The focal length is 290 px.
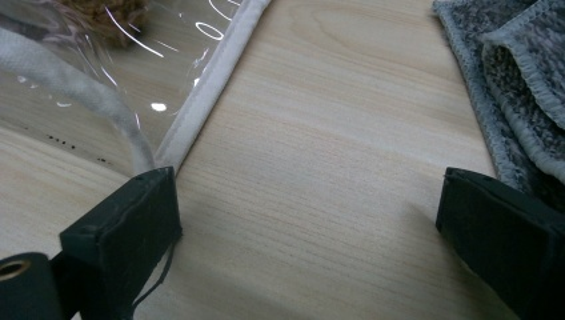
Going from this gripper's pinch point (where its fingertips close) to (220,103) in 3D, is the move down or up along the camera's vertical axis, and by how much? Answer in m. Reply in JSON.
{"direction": "up", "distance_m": 0.031}

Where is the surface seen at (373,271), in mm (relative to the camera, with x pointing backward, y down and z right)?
(-93, 36, 30)

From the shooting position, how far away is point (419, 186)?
0.106 m

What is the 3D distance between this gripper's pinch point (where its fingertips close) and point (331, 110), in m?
0.031

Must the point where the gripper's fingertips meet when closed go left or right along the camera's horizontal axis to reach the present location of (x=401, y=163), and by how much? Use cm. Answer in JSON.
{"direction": "right", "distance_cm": 3.7}

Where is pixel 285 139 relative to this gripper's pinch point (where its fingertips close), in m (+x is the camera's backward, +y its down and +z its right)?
(-0.003, -0.015, -0.007)

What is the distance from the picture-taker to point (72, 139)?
0.382 ft

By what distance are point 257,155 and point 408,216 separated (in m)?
0.059

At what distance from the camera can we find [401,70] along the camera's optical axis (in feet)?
0.433

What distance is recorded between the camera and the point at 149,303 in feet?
0.293

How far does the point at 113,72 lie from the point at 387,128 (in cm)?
12.4

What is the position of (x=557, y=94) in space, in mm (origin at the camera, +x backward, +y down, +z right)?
(-97, -22, 92)

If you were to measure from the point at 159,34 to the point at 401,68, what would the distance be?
0.119 metres

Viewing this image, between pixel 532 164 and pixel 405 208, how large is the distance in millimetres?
48

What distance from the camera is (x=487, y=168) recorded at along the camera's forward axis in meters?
0.109

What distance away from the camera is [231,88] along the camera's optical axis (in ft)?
0.420

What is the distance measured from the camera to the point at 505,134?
11.0 cm

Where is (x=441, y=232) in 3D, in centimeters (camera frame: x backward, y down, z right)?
(-9.6, 2.4, 5.3)

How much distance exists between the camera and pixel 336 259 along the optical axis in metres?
0.095

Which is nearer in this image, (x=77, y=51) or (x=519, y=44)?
(x=519, y=44)

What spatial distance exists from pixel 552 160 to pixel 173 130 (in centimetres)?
13.4

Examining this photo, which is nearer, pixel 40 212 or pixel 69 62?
pixel 40 212

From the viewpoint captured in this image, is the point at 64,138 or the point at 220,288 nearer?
the point at 220,288

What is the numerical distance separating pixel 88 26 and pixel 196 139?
77 millimetres

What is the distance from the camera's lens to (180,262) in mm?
95
